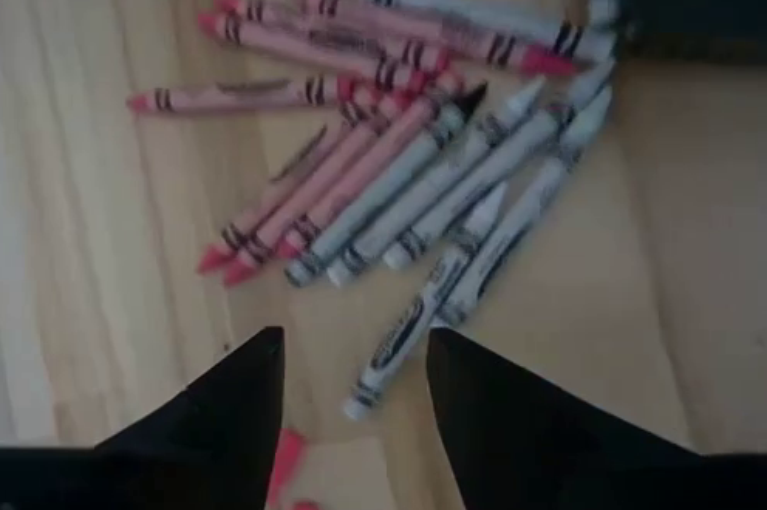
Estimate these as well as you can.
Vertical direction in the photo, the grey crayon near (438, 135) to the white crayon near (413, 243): down.
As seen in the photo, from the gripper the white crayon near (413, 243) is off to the right.
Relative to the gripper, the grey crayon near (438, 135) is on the right.
